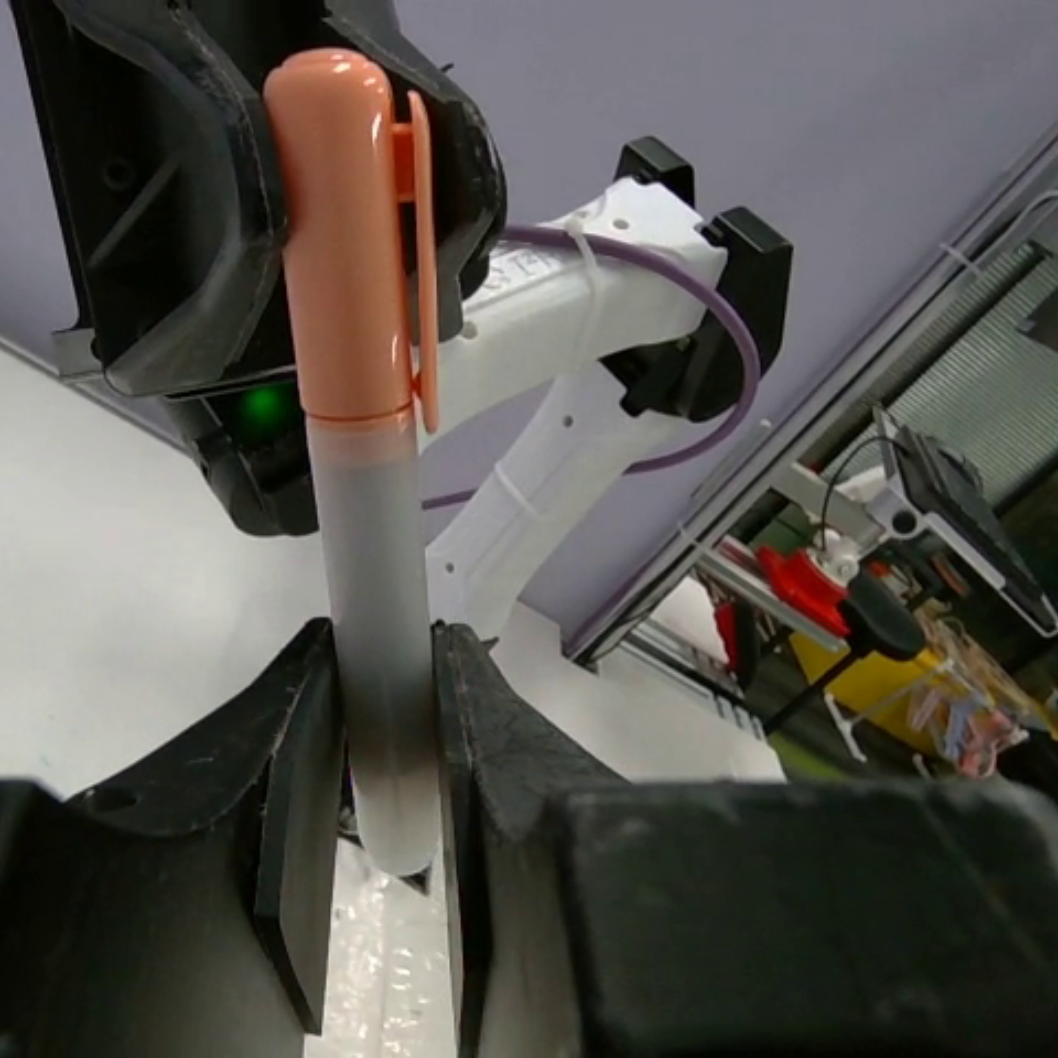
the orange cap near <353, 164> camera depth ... 10 centimetres
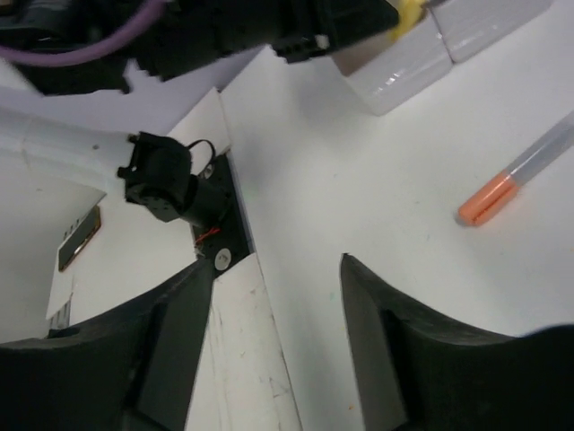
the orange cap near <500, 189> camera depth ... 27 centimetres
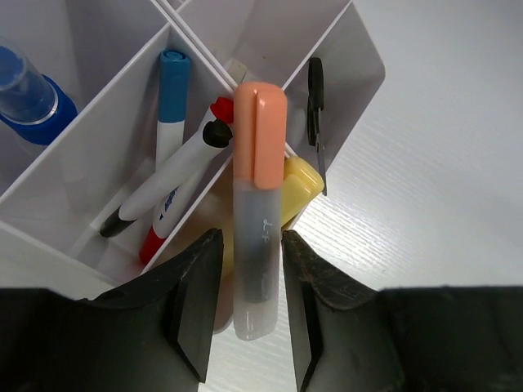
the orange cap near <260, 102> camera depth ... 12 centimetres
